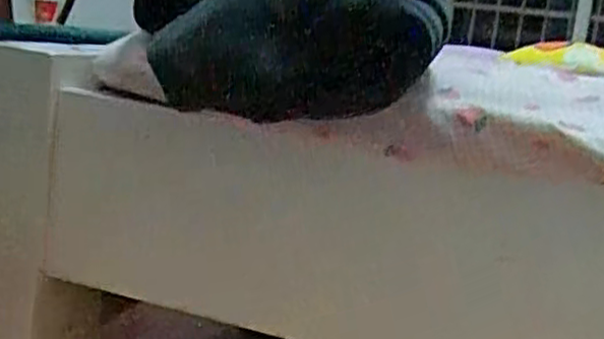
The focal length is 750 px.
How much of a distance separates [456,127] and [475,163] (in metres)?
0.038

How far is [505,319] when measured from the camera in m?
0.696

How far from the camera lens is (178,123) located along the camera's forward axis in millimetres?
577

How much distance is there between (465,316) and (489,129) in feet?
0.793

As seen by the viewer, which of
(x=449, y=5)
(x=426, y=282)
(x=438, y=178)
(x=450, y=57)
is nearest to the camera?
(x=438, y=178)

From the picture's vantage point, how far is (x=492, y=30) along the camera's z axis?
2.764 m

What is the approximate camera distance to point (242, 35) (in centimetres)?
55.5

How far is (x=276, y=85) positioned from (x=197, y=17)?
0.392 feet

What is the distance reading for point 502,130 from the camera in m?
0.511

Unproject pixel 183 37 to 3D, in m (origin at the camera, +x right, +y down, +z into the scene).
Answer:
(-0.086, -0.097, 0.541)

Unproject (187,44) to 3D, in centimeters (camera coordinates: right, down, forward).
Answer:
(-8.5, -9.4, 55.3)

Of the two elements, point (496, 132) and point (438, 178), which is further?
point (438, 178)

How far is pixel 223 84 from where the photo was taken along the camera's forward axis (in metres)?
0.611

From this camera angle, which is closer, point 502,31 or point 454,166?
point 454,166

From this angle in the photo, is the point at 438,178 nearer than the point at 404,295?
Yes

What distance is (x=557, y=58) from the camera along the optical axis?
4.330 ft

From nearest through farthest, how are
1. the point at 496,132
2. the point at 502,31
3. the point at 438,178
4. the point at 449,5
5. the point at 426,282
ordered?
the point at 496,132
the point at 438,178
the point at 426,282
the point at 449,5
the point at 502,31

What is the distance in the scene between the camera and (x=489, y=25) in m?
2.722

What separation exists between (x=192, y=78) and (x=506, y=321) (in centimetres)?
36.2

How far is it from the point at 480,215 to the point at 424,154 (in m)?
0.086

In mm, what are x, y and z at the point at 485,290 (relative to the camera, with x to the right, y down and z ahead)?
(163, 108, 674)

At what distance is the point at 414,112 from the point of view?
20.37 inches
